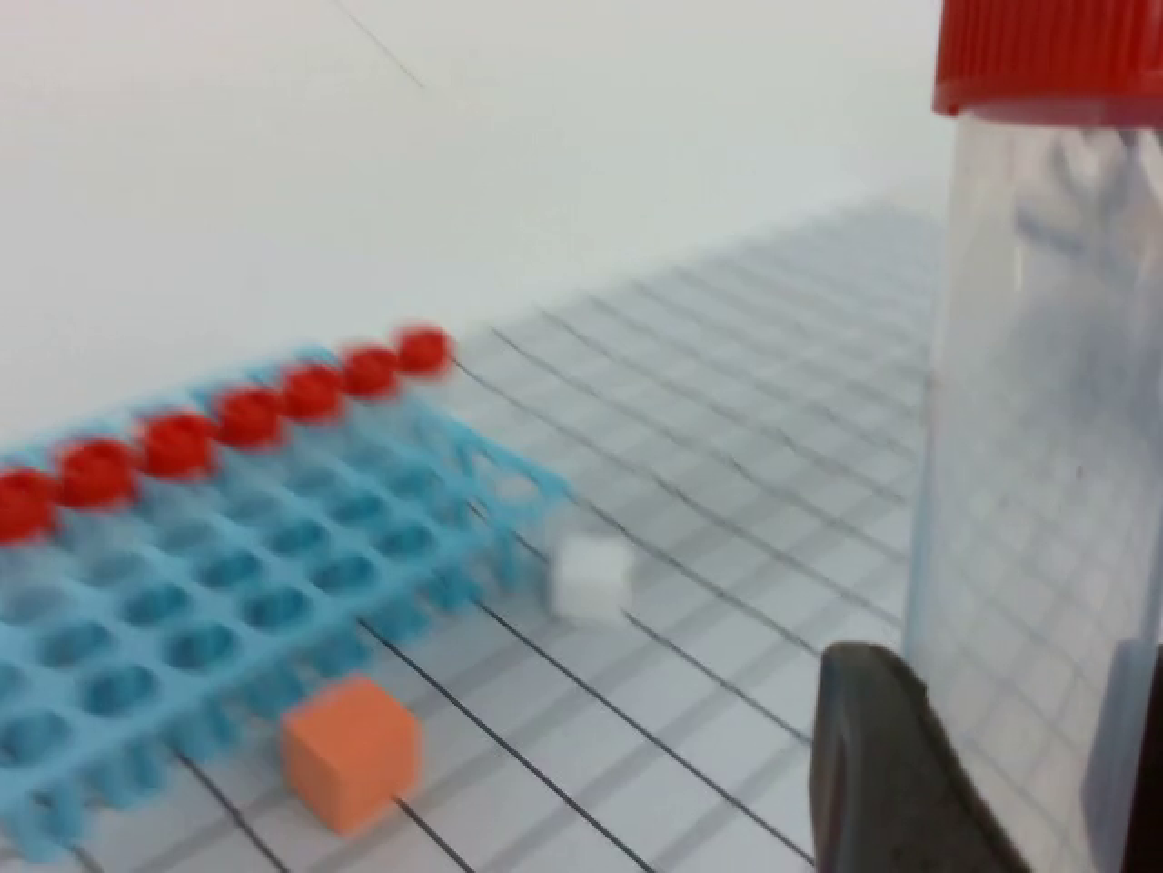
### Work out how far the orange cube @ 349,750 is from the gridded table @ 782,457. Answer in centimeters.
Somewhere around 36.8 cm.

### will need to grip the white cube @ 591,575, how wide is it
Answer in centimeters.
Looks like 4.0 cm.

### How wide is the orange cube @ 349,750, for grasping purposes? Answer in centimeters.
Approximately 5.0 cm.

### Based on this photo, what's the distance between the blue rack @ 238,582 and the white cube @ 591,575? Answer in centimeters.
15.6 cm or so.

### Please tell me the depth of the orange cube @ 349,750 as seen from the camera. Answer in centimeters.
It's 39.6 cm away.

